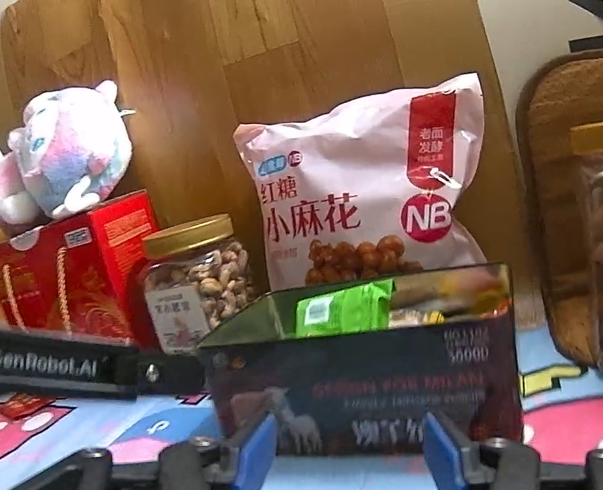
- Work out whether the surface at (493, 251) or the surface at (383, 390) is the more distant one. Reply in plain English.
- The surface at (493, 251).
- Is the surface at (125, 273) nearer the camera than the surface at (26, 351), or is it the reverse? Reply in plain English.
- The surface at (26, 351).
- How far back from the lens is the surface at (84, 413), in cm? Reply in plain English.
- I'd estimate 42.2 cm.
